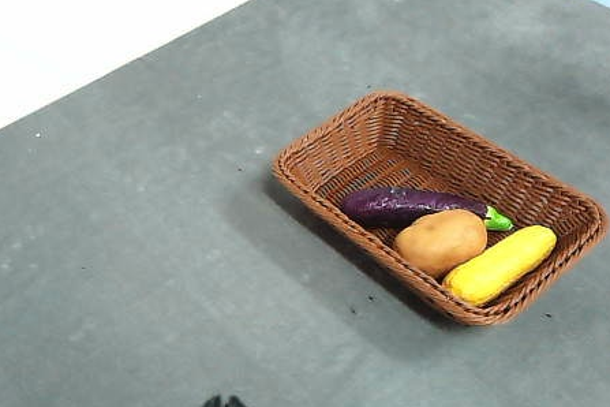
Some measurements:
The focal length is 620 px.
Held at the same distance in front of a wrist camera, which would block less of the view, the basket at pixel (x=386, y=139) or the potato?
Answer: the potato
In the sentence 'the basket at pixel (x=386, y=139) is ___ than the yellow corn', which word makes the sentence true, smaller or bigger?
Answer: bigger
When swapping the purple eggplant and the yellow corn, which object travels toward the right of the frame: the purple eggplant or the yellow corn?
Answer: the purple eggplant
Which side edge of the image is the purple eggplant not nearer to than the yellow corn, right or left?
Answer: right
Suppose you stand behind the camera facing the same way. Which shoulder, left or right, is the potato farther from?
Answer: left
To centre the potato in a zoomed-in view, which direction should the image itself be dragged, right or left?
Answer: left
